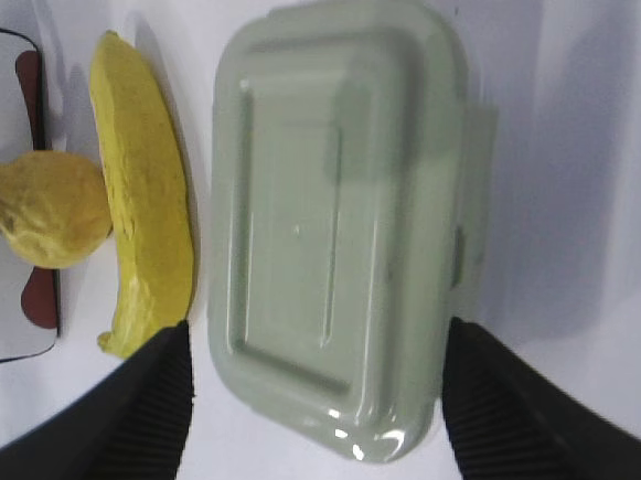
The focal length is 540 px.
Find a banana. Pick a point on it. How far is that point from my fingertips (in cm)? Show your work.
Where the fingertips would meet: pixel (314, 357), depth: about 12.1 cm
Banana: pixel (142, 164), depth: about 29.4 cm
Forward = object depth - fingertip depth = 29.4 - 12.1 = 17.3 cm
Right of the fingertips: about -9.5 cm
Down from the fingertips: about -6.8 cm
Total distance = sqrt(forward^2 + right^2 + down^2) = sqrt(17.3^2 + (-9.5)^2 + (-6.8)^2) = 20.9 cm
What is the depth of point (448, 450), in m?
0.222
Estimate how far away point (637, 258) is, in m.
0.172
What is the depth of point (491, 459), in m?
0.093
